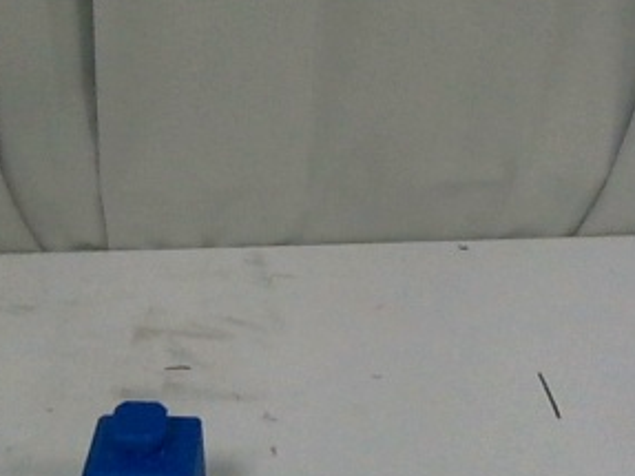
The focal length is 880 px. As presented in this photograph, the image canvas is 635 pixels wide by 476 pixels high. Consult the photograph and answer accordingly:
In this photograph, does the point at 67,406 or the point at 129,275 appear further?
the point at 129,275

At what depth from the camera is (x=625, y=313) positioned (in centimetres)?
57.7

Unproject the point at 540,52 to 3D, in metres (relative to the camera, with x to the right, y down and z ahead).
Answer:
(0.134, -0.113, 0.547)

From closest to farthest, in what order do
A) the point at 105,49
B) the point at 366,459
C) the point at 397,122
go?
the point at 366,459 → the point at 105,49 → the point at 397,122

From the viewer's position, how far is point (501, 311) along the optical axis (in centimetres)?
57.5

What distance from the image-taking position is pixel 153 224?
0.61 m

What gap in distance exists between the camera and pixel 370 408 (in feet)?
1.61

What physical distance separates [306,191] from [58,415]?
225mm

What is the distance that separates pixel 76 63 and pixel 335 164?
0.591 feet

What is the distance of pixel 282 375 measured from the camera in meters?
0.51

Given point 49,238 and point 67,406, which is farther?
point 49,238

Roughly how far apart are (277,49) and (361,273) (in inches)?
6.60

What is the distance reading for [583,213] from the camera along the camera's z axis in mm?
639

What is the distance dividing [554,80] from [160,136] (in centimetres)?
24.9

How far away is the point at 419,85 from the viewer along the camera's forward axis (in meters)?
0.55

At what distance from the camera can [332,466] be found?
17.89 inches

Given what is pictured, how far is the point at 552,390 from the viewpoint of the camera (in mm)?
512

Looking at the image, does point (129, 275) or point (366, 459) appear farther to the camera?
point (129, 275)

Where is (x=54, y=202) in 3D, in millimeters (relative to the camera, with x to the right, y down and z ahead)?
(-179, -24, 584)

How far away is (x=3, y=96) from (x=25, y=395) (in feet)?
0.59

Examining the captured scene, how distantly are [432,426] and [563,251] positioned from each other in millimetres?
215

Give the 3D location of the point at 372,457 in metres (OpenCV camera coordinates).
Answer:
(0.028, 0.113, 0.460)

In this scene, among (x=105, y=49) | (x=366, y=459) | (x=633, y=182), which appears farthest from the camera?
(x=633, y=182)
